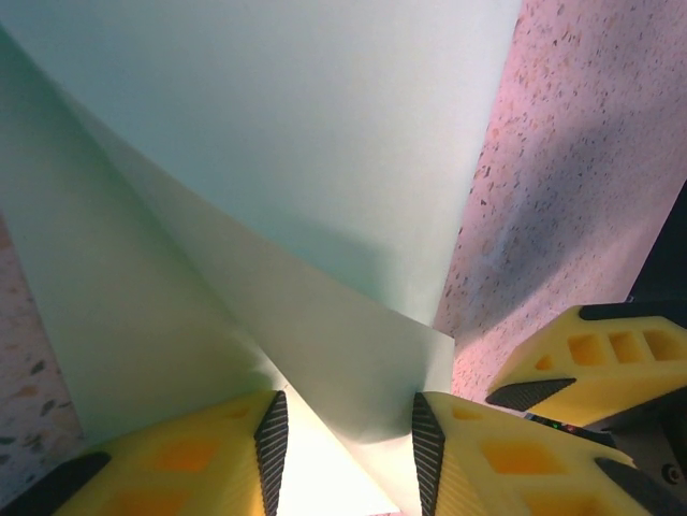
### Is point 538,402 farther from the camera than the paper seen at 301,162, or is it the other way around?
Point 538,402

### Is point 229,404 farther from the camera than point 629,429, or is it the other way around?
Point 629,429

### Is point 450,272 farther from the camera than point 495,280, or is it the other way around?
Point 495,280

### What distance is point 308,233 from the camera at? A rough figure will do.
8 centimeters

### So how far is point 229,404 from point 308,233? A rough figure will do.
4 centimeters

